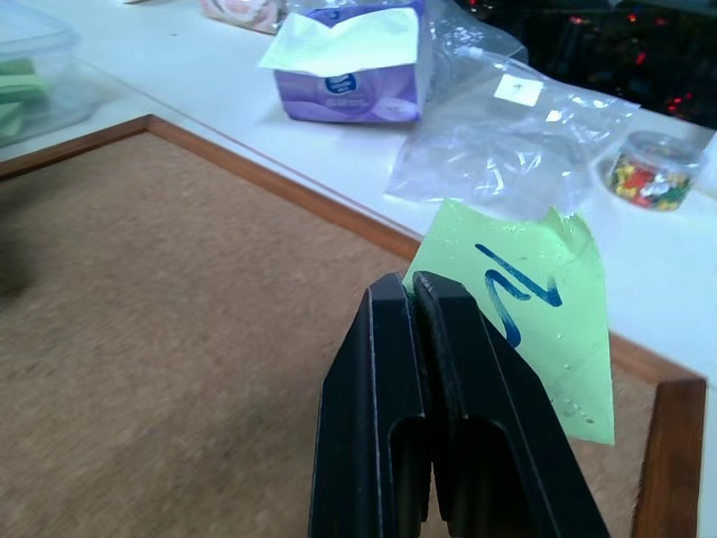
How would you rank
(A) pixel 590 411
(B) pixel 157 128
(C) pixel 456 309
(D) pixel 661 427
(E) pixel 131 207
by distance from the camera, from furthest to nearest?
1. (B) pixel 157 128
2. (E) pixel 131 207
3. (D) pixel 661 427
4. (A) pixel 590 411
5. (C) pixel 456 309

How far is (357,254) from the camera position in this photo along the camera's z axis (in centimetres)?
24.6

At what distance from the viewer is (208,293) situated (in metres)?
0.211

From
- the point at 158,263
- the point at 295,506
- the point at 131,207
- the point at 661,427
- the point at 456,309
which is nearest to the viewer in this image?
the point at 456,309

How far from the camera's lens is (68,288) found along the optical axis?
203mm

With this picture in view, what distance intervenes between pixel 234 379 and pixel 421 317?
12.1 cm

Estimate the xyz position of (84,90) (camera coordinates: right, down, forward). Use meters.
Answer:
(-0.240, -0.160, 0.388)

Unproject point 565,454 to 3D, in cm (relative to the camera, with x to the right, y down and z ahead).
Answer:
(2.8, 2.4, 5.7)

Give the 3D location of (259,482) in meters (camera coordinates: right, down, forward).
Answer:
(-0.032, 0.072, 0.149)

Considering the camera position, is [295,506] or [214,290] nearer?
[295,506]

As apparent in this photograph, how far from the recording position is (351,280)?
23.0 centimetres

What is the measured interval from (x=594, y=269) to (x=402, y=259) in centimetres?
13.5

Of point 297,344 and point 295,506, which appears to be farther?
point 297,344

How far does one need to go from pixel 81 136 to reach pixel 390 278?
0.305 metres

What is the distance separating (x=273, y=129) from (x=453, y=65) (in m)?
0.180

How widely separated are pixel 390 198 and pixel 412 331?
25.0 cm

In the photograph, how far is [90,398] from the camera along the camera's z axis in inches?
6.44

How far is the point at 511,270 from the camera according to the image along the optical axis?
120mm

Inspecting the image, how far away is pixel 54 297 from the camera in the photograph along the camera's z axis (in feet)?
0.650

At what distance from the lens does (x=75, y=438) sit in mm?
152

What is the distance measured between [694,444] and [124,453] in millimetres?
219

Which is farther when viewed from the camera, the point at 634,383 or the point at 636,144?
the point at 636,144

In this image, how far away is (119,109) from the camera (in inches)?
14.57
